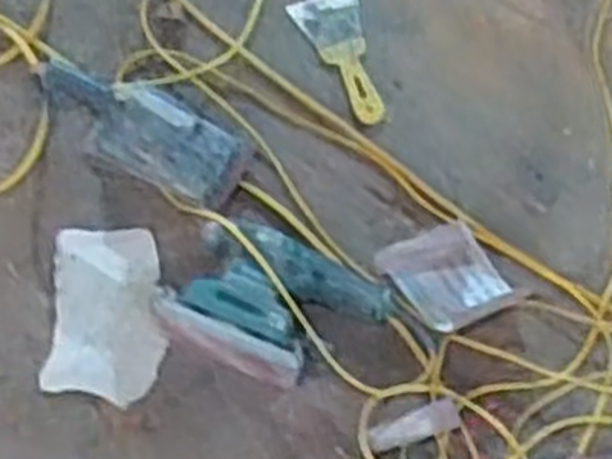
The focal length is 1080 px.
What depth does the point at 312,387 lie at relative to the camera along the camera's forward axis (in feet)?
4.130

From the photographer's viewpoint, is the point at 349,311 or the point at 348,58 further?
the point at 348,58

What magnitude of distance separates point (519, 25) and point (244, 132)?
1.266ft

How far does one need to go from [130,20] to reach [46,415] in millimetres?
528

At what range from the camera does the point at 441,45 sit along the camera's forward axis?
1395 mm

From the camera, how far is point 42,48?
144.4 cm

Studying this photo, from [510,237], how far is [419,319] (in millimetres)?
159

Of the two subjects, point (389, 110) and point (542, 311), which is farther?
point (389, 110)

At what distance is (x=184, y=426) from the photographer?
1.275 metres

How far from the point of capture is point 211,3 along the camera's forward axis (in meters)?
1.463

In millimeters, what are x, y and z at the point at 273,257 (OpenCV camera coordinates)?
(-38, 33, 1264)

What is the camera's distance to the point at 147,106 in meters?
1.239

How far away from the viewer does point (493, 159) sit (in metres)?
1.358

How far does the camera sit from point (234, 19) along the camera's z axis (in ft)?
4.754

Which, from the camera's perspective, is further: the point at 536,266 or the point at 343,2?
the point at 343,2

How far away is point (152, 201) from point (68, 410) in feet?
0.900

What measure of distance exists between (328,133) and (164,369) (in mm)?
367

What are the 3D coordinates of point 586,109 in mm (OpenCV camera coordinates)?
(360, -154, 1372)

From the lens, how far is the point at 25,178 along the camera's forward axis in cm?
139.1

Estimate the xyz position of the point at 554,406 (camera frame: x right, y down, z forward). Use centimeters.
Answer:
(28.7, 20.4, 122.4)

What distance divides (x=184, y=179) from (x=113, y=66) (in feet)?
0.741
